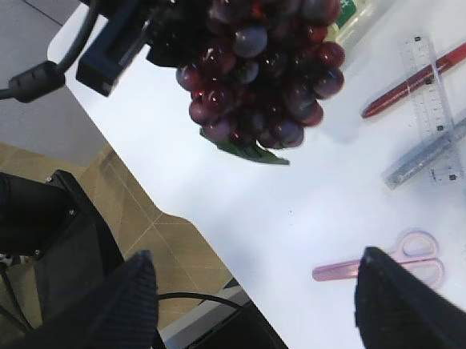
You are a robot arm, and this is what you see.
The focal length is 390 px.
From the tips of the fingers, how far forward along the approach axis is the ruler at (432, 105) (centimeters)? Roughly 28.4 cm.
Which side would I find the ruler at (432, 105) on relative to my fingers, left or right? Right.
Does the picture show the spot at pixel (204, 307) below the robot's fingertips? Yes.
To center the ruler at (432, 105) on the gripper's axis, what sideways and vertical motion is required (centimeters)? 18.3 cm right, 2.5 cm down.
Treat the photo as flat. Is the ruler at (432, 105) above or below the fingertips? Above.
